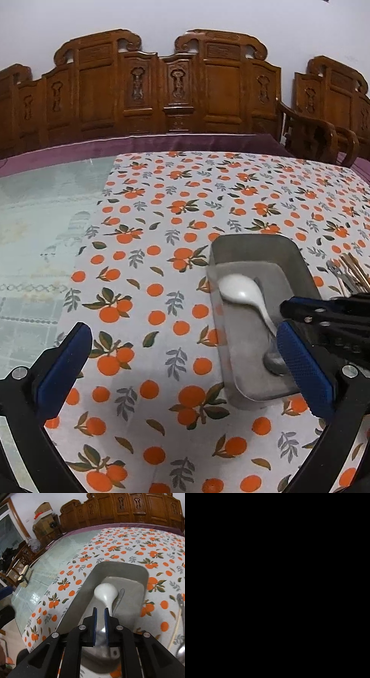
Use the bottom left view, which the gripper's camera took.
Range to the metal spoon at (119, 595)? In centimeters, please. 19.4 centimeters
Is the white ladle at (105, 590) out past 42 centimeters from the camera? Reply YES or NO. NO
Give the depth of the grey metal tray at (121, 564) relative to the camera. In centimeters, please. 18.7 centimeters
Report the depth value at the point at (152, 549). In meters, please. 0.255 meters
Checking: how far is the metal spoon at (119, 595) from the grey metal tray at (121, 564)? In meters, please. 0.071 meters
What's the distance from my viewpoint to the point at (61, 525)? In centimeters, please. 148.3 centimeters
